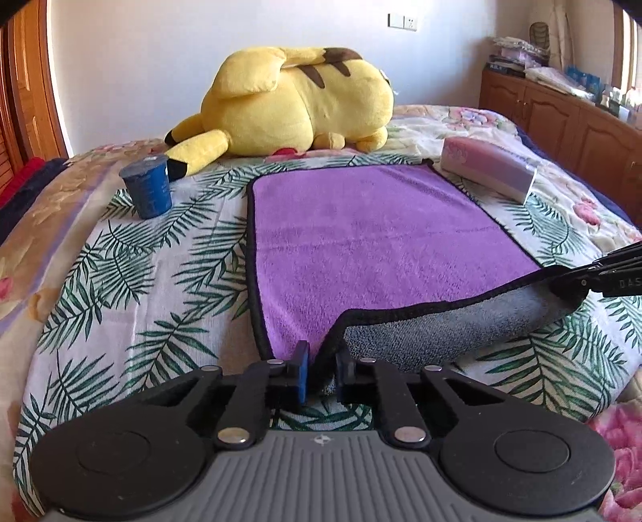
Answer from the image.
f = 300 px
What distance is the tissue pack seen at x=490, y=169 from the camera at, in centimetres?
38.6 centimetres
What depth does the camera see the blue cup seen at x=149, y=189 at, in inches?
12.0 inches
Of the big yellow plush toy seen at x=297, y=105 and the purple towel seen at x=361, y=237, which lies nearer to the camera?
the purple towel
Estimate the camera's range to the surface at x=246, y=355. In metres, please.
0.188 metres
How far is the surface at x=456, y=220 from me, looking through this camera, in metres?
0.316 metres
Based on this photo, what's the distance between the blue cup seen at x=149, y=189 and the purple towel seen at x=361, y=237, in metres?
0.258 metres
